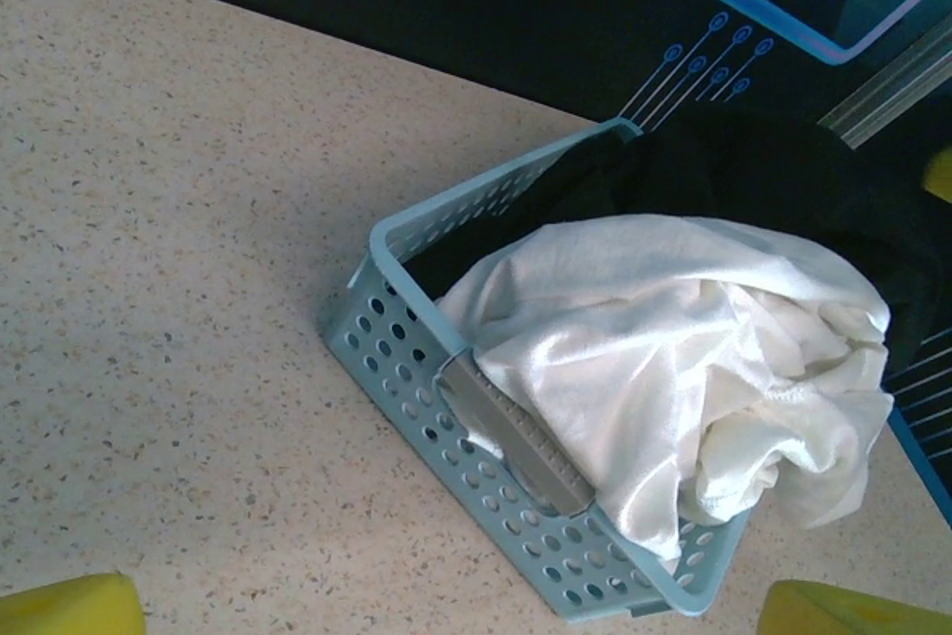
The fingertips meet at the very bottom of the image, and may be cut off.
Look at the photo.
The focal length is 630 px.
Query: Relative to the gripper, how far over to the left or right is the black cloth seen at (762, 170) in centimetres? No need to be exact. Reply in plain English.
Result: In the left-right direction, the black cloth is displaced from the claw by 17 cm right.
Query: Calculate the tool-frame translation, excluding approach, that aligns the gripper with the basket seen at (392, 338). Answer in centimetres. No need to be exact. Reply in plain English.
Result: Aligning the claw with the basket seen at (392, 338) in the gripper frame takes 3 cm left and 4 cm down.
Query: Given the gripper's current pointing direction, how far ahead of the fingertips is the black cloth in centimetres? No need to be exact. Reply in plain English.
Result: The fingertips would come level with the black cloth after a forward move of 28 cm.
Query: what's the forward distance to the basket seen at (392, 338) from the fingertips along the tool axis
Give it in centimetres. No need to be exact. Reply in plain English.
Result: Only counting the approach direction, the basket is forward of the fingertip plane by 19 cm.
